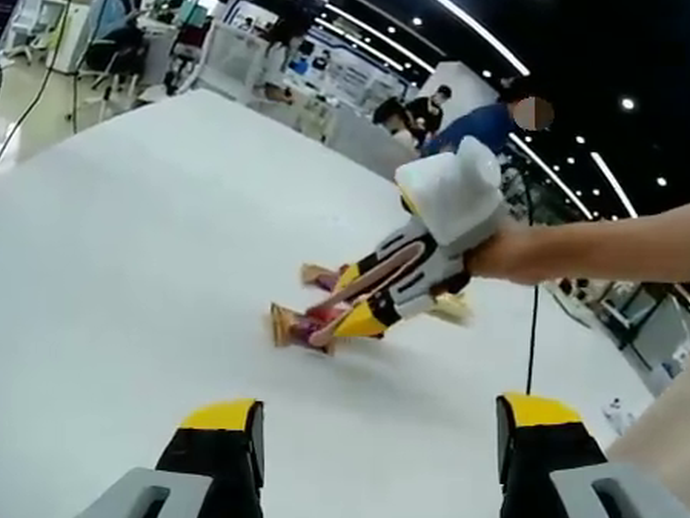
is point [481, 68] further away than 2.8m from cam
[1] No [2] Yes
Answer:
2
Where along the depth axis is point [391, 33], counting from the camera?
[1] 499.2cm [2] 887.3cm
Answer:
1
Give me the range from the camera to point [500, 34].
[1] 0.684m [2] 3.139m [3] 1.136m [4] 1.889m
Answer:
2
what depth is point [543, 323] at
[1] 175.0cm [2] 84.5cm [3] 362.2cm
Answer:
2
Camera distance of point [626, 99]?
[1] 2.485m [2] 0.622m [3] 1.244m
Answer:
1
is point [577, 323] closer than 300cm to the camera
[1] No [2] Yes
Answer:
2
